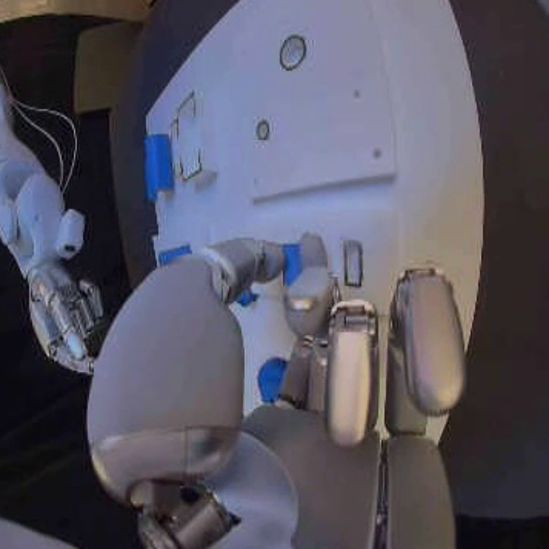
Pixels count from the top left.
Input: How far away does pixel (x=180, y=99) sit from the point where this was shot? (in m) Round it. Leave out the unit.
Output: 0.21
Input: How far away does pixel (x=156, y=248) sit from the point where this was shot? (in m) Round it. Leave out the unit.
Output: 0.30
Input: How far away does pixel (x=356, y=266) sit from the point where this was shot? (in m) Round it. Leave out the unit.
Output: 0.13
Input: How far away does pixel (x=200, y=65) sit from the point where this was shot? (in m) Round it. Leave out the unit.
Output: 0.18
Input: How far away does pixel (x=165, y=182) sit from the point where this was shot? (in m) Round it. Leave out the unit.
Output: 0.24
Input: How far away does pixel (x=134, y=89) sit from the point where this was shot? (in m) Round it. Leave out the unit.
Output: 0.31
